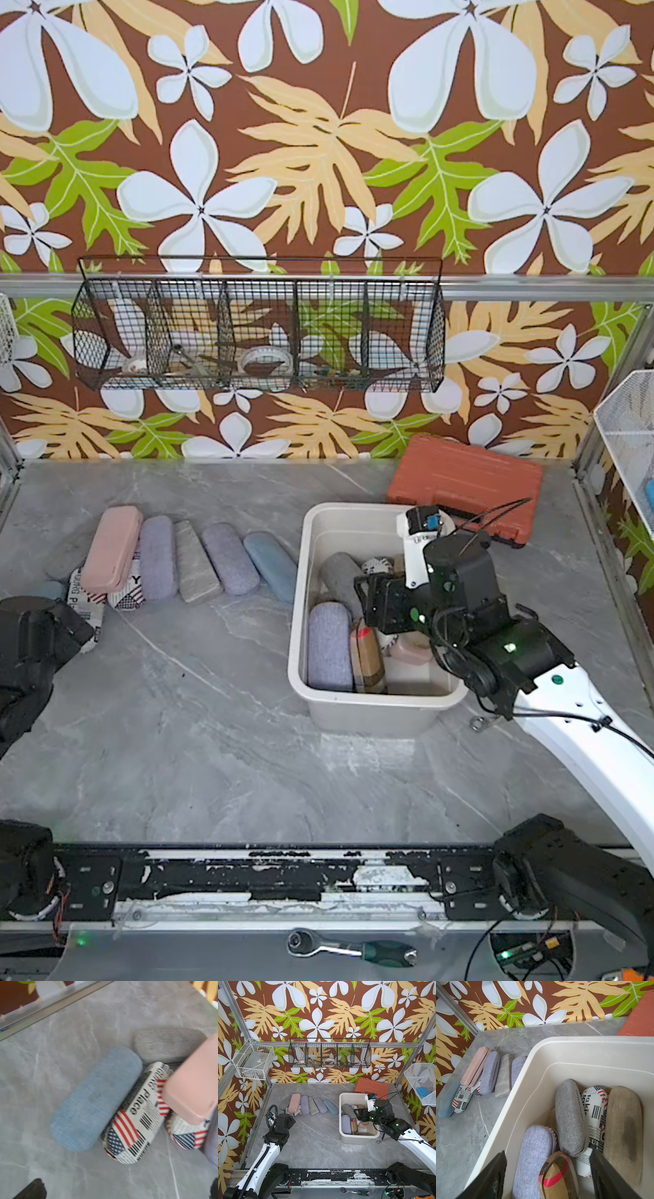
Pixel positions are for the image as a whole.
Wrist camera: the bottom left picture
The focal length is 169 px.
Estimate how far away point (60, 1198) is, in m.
0.194
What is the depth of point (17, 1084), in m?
0.222
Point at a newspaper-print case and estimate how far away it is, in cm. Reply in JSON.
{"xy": [135, 1122], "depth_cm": 22.2}
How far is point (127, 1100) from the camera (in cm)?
23.6
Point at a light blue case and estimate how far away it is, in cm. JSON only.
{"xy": [96, 1098], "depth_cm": 21.3}
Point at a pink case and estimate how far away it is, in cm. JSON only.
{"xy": [205, 1074], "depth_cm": 24.3}
